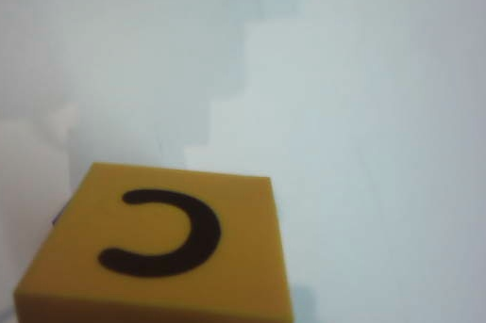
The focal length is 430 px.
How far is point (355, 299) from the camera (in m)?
0.228
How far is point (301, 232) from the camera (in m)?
0.222
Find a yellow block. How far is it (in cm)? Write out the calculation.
Pixel: (156, 282)
Endpoints: (27, 272), (284, 272)
Size in pixels = 284 - 27 = 257 px
Real size ≈ 5.0 cm
Distance from the camera = focal length × real size / size in pixels = 430 × 5.0 / 257 = 8.4 cm
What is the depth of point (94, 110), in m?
0.203
